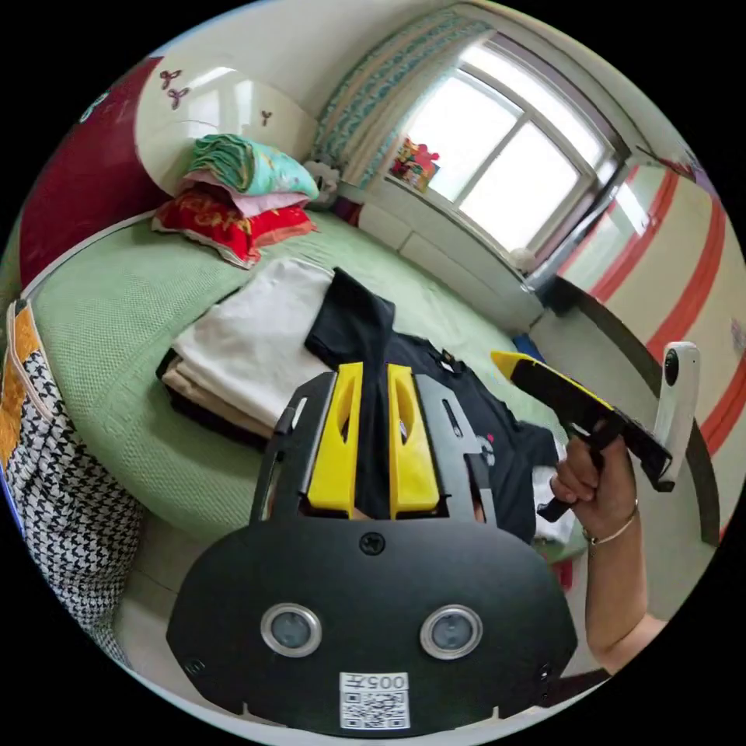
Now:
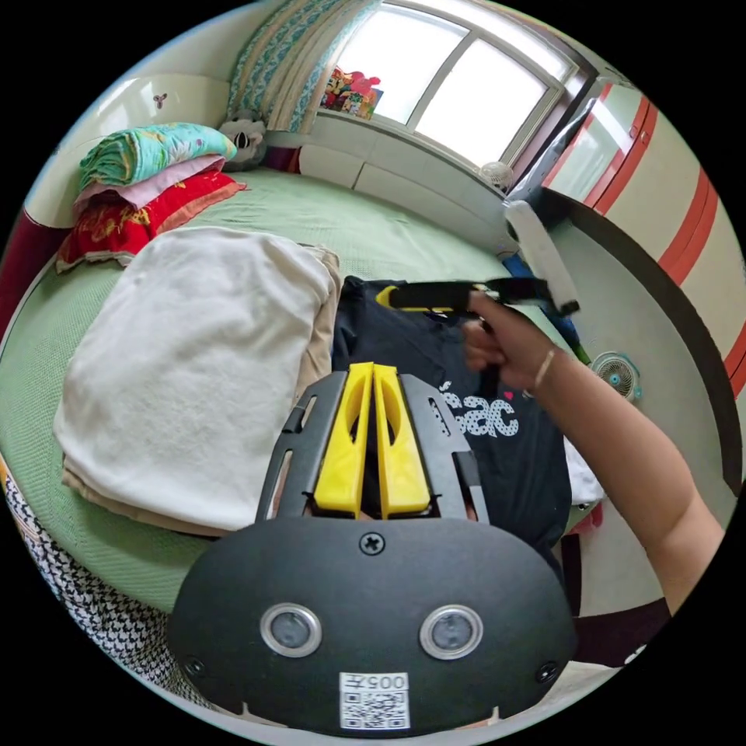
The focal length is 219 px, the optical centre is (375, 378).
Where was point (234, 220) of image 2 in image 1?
[310, 257]
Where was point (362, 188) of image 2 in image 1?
[406, 253]
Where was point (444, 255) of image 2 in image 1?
[462, 325]
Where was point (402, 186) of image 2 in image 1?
[438, 259]
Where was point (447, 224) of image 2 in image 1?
[470, 299]
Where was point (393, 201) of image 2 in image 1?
[429, 270]
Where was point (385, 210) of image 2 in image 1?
[420, 278]
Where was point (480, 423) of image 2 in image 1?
hidden
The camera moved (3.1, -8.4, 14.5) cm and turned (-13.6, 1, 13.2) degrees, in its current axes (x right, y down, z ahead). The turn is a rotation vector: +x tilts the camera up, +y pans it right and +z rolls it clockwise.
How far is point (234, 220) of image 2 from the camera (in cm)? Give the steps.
Match in image 1: (310, 257)
Lens distortion: too large to triangulate
Depth: about 43.8 cm
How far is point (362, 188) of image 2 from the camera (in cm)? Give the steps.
Match in image 1: (406, 253)
Lens distortion: too large to triangulate
Depth: about 104.8 cm
